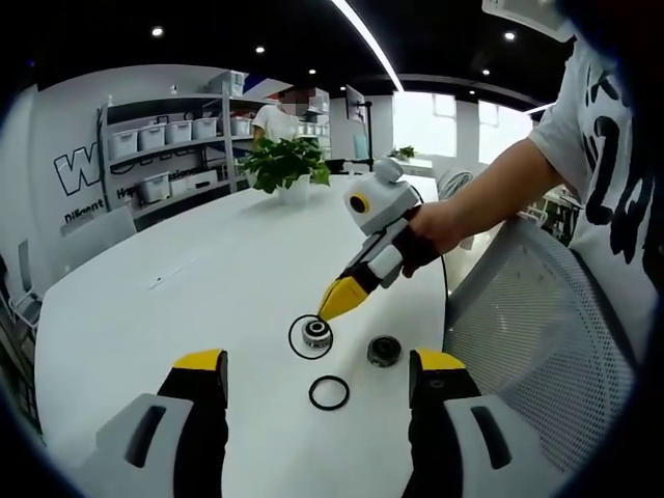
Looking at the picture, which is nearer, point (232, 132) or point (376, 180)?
point (376, 180)

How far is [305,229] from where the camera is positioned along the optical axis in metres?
0.650

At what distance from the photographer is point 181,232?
703 millimetres

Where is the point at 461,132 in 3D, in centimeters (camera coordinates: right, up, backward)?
(327.2, 295.1, -405.0)

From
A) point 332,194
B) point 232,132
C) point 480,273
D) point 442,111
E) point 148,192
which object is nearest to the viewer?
point 480,273

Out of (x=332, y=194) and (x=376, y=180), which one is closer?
(x=376, y=180)

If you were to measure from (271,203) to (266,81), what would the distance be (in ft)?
11.804

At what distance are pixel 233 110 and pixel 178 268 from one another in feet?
10.242

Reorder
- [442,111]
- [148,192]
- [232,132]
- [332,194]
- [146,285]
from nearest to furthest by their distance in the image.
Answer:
[146,285], [332,194], [148,192], [232,132], [442,111]

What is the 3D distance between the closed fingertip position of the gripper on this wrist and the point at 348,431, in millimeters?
137

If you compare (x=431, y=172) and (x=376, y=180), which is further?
(x=431, y=172)

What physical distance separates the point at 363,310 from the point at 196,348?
26.7 centimetres

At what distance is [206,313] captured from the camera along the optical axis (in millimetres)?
332

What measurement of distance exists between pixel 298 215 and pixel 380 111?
214.57 inches

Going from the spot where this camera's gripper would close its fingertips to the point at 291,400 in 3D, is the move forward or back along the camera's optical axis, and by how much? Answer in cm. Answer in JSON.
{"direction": "forward", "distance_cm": 8.8}

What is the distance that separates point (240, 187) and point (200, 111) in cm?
126.3

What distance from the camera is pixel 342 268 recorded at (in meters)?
0.452

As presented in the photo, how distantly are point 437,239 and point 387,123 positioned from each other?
572.4cm

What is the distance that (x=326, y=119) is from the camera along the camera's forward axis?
433.8 cm

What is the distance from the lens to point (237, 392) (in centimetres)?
20.8

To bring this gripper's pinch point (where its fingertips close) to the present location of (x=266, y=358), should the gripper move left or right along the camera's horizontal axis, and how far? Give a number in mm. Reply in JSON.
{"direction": "left", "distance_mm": 84}

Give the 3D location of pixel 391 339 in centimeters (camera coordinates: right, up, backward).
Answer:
(8.2, -11.1, -25.7)

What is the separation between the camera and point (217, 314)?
13.02 inches

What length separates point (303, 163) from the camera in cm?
81.0

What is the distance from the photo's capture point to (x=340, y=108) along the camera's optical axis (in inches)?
189.81

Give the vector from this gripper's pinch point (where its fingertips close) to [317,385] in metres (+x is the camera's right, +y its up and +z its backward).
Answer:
(-0.014, -0.096, -0.108)

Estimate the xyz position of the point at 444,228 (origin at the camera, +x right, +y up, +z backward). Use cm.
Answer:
(14.2, 2.9, -23.9)
